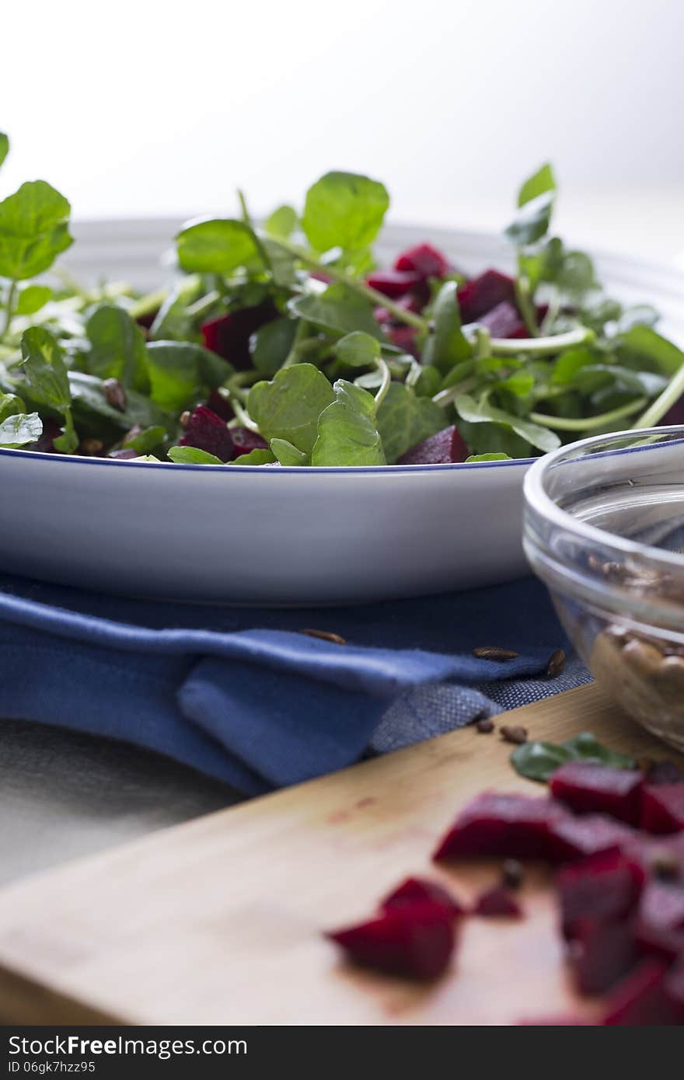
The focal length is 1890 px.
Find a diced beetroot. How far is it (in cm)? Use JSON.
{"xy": [503, 827], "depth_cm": 31.5}
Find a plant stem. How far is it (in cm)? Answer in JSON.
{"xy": [589, 420], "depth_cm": 44.8}
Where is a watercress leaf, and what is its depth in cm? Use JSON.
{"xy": [507, 421], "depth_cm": 42.3}
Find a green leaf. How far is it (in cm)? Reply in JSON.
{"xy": [563, 753], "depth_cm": 34.3}
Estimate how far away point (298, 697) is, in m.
0.355
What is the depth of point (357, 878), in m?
0.312
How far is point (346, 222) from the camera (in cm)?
47.8
